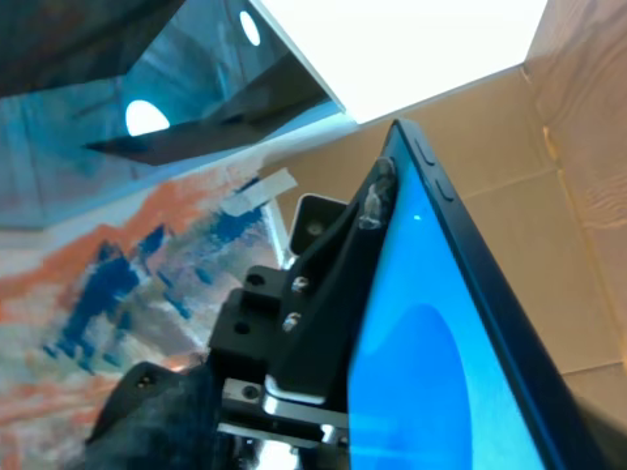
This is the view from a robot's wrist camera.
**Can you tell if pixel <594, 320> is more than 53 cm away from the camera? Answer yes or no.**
Yes

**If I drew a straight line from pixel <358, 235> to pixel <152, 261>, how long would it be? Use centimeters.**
109.1

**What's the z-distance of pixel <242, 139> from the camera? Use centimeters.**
105.8

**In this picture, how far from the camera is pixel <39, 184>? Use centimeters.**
111.8

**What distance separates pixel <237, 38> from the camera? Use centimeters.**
75.1

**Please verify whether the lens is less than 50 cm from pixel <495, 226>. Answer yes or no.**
No

